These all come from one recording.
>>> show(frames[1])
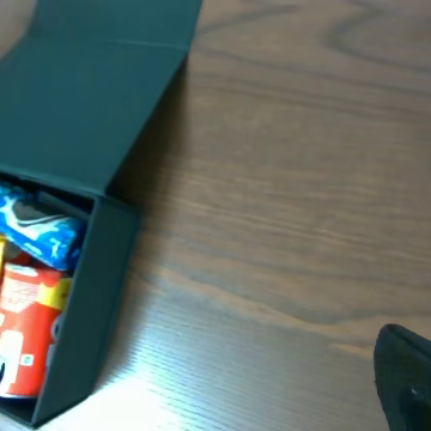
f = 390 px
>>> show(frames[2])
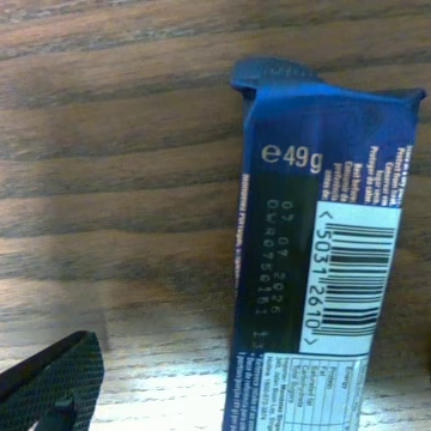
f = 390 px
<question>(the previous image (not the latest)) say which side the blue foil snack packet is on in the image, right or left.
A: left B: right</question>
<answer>A</answer>
